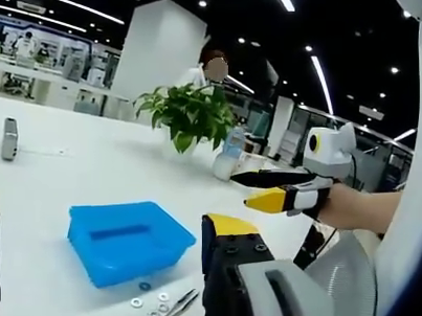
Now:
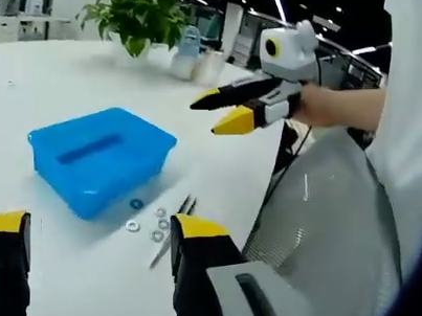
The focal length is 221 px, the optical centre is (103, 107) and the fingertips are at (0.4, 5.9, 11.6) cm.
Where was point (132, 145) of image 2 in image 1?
[156, 237]
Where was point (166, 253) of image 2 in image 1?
out of view
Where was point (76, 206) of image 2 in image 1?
[94, 275]
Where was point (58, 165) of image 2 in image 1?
[88, 239]
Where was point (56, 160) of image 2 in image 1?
[87, 234]
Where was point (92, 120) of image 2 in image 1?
[128, 209]
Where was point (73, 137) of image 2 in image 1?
[108, 219]
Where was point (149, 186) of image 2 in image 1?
[159, 275]
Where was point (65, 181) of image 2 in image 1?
[90, 253]
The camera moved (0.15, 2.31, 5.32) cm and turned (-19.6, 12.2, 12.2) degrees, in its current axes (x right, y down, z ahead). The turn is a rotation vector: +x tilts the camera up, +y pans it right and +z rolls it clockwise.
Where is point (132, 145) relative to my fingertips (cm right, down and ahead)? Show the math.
Same point in image 1: (156, 237)
Lens distortion: too large to triangulate
Estimated depth ≈ 34.7 cm
Right of the camera = (x − centre x) × depth ÷ focal length = (132 − 103) × 34.7 ÷ 221 = 4.6 cm
Down from the camera = (y − centre y) × depth ÷ focal length = (145 − 107) × 34.7 ÷ 221 = 6.0 cm
From the fingertips = (right, down, depth) − fingertips = (4.6, 6.0, 34.7) − (0.4, 5.9, 11.6) = (4.2, 0.1, 23.1) cm
Between the fingers? no
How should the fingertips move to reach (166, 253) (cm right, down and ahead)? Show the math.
Same point in image 1: out of view, so can't triangulate
Estimated depth ≈ 18.5 cm
Right of the camera ≈ 6.4 cm
Down from the camera ≈ 15.0 cm
From the fingertips = (right, down, depth) − fingertips = (6.4, 15.0, 18.5) − (0.4, 5.9, 11.6) = (6.0, 9.1, 6.9) cm
Between the fingers? no
